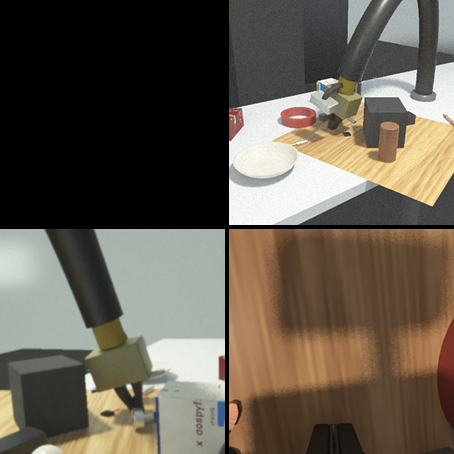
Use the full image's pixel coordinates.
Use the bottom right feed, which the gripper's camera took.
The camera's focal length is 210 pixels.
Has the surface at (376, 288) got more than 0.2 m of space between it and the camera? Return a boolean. False
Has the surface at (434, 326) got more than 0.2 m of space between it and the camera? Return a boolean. False
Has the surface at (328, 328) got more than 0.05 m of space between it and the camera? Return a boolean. True
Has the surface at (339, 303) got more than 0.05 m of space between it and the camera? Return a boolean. True
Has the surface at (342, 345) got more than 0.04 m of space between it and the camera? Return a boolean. True
